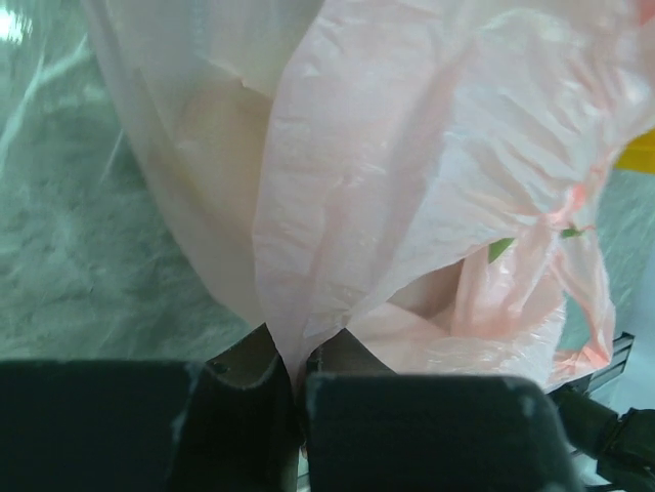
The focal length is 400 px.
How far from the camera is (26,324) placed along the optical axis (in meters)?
0.15

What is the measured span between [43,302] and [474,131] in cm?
18.5

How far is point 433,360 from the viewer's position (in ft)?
0.67

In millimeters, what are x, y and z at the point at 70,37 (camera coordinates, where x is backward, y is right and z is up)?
(-132, -86, 70)

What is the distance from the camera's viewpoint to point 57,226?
0.14m

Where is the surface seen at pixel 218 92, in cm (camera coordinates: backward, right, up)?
(-16.2, -4.4, 6.3)

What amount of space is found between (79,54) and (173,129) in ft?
0.12

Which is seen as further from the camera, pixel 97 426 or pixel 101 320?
pixel 101 320

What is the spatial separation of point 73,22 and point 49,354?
0.12m

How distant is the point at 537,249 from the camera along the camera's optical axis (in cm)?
22.8

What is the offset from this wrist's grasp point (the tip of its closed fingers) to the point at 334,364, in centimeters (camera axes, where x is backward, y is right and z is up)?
(7.0, 0.8, -0.5)

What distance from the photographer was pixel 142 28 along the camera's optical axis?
0.14m

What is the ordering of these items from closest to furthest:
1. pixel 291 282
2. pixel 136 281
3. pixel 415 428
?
1. pixel 415 428
2. pixel 291 282
3. pixel 136 281

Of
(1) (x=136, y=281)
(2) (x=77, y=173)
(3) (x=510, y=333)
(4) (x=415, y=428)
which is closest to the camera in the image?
(4) (x=415, y=428)

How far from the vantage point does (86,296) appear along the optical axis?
0.16 meters

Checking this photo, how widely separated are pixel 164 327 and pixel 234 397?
15.2cm

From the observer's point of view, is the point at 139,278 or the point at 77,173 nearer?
the point at 77,173

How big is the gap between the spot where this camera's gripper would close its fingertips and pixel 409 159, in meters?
0.07

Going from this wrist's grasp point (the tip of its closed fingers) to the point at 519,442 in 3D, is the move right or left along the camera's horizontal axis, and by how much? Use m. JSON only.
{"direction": "right", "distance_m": 0.021}

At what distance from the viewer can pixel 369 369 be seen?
0.254 feet

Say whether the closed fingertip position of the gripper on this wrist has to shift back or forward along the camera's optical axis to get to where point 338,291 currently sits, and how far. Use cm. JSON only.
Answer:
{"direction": "back", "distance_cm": 2.5}

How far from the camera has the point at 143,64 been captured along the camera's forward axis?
0.482ft

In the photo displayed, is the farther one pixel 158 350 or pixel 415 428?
pixel 158 350

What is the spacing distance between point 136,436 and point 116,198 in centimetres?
14.5

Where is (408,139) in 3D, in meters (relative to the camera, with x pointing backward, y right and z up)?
(-0.159, 0.033, 0.043)

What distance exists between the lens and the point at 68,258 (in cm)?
15.0
